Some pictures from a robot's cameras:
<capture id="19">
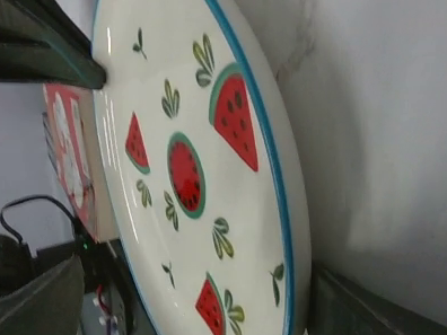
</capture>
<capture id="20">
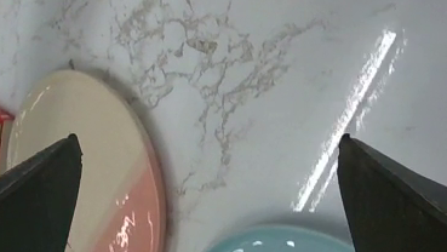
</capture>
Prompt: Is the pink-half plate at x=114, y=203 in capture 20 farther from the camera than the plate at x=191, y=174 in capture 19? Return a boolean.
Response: true

